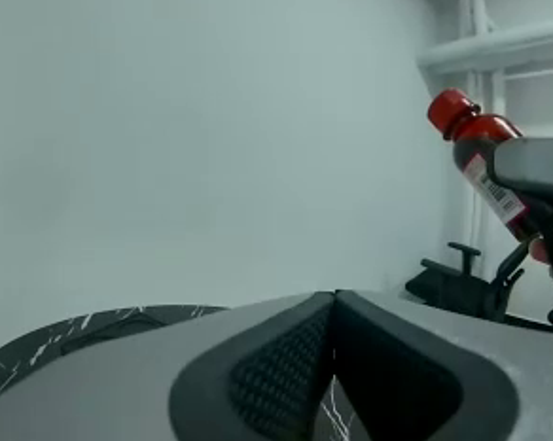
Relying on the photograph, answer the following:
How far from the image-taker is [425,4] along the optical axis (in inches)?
64.42

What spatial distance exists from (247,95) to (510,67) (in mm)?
2017

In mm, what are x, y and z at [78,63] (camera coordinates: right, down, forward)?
(-690, -473, 799)

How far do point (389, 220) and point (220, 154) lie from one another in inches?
46.40

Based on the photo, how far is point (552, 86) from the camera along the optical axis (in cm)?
128.7

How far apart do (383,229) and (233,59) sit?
1336mm

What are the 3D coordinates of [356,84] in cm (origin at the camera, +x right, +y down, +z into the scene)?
(44.0, -76.2, 143.3)

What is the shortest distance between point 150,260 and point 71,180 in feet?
1.284

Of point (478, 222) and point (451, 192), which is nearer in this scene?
point (478, 222)

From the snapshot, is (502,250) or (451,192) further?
(451,192)

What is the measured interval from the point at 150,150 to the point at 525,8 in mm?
2492

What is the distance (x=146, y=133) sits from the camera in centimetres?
97.8

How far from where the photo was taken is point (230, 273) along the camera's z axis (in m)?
1.275

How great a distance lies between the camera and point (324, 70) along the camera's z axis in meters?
1.305

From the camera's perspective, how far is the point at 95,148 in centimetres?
90.1

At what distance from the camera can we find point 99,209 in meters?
0.951

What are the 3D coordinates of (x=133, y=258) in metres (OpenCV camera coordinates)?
(-0.517, 0.150, 1.048)

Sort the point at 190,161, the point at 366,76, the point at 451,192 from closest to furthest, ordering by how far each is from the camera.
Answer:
the point at 190,161 → the point at 366,76 → the point at 451,192

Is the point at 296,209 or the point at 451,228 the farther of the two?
the point at 451,228

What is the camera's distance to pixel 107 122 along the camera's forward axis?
901 millimetres

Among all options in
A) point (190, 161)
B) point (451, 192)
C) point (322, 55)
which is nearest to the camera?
point (190, 161)

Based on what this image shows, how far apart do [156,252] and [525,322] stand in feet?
7.990

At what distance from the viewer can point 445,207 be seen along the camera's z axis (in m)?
2.163
